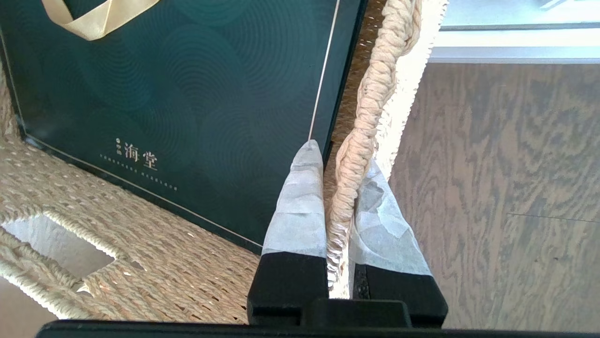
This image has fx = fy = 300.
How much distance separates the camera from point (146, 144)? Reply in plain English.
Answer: 219 mm, roughly.
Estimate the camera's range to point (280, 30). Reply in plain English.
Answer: The camera is 157 mm from point (280, 30).
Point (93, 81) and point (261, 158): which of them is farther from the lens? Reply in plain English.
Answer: Looks like point (93, 81).
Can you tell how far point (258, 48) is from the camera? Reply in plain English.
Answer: That's 165 mm.
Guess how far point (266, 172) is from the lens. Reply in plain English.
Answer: The depth is 185 mm.
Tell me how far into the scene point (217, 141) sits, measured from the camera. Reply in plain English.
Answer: The depth is 193 mm.
